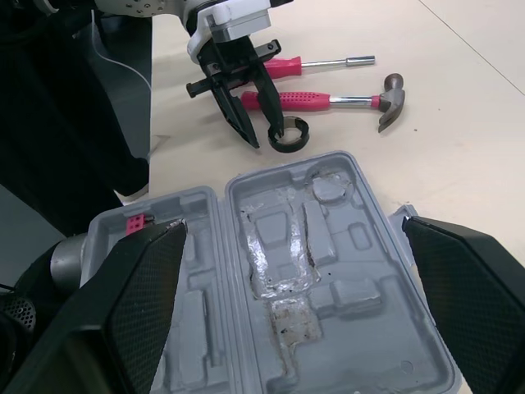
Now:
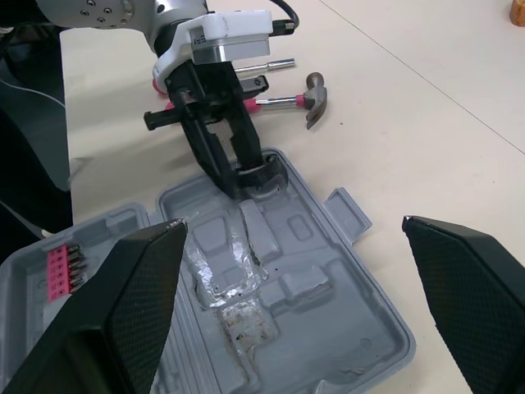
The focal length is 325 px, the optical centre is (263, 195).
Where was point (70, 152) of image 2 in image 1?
[152, 128]
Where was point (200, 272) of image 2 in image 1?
[257, 262]
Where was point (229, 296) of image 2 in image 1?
[280, 290]
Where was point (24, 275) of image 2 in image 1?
[107, 234]
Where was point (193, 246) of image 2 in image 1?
[254, 236]
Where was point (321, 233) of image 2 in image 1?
[381, 247]
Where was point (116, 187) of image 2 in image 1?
[190, 167]
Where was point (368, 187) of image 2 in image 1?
[439, 207]
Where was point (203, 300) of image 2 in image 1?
[255, 289]
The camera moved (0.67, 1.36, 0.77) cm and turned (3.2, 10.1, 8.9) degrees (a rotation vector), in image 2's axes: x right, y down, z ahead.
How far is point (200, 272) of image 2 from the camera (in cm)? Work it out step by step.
In image 1: (257, 262)
Lens distortion: small
With the camera's turn undone = (257, 262) rotated by (-3.2, -10.1, -8.9) degrees = (211, 287)
Disparity in y = 287 - 272 = 15 px
Pixels from centre = 287 - 195 = 92 px
Depth = (focal length * move down - pixels from centre * move ahead) / disparity = (325 * 1.36 - 92 * 0.77) / 15 = (442 - 70.84) / 15 = 371.16 / 15 = 24.7 cm
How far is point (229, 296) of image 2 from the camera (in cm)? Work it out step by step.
In image 1: (280, 290)
Lens distortion: small
With the camera's turn undone = (280, 290) rotated by (-3.2, -10.1, -8.9) degrees = (239, 311)
Disparity in y = 311 - 296 = 15 px
Pixels from centre = 311 - 195 = 116 px
Depth = (focal length * move down - pixels from centre * move ahead) / disparity = (325 * 1.36 - 116 * 0.77) / 15 = (442 - 89.32) / 15 = 352.68 / 15 = 23.5 cm
